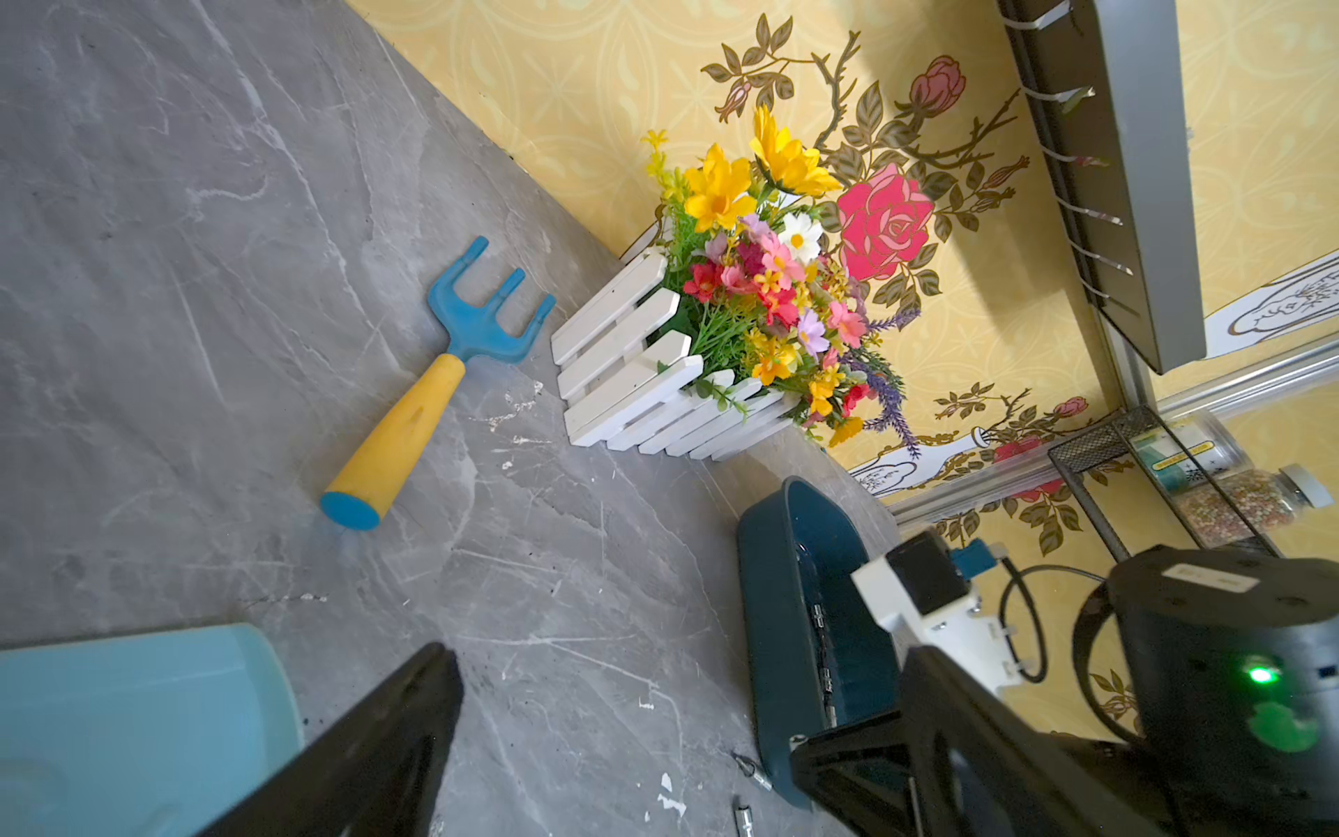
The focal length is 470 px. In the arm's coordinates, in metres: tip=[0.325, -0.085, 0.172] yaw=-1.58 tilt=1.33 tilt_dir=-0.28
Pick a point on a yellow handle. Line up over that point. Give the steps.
Yellow handle: pixel (360, 495)
Going straight down, the gripper lands at: (357, 763)
Error right in the image ~ -0.044 m
Error up in the image ~ 0.082 m
Image right, in the arm's axes = (cos(yaw), sin(yaw)) = (cos(-1.58), sin(-1.58)) = (-0.009, -1.000)
Image up, in the arm's axes = (-sin(yaw), cos(yaw)) = (1.000, -0.009)
Move = error right * image right + error up * image up = -0.044 * (-0.009, -1.000) + 0.082 * (1.000, -0.009) = (0.082, 0.043) m
New position = tip + move = (0.325, -0.085) + (0.082, 0.043) = (0.407, -0.042) m
Distance to move = sqrt(0.082**2 + 0.043**2) = 0.093 m
Already lined up (within 0.02 m)? 0.093 >= 0.02, so no
